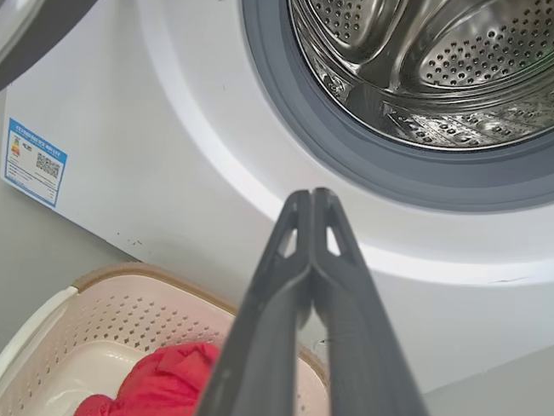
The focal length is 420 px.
Looking through the camera, pixel (11,184) is about 0.541 metres away.
As far as I can tell, pixel (446,41) is 0.654 metres from the camera.
Comparing how far pixel (458,63) and pixel (341,176) are from the camera, the farther is pixel (458,63).
The range from the camera to pixel (501,235) is 0.384 metres.
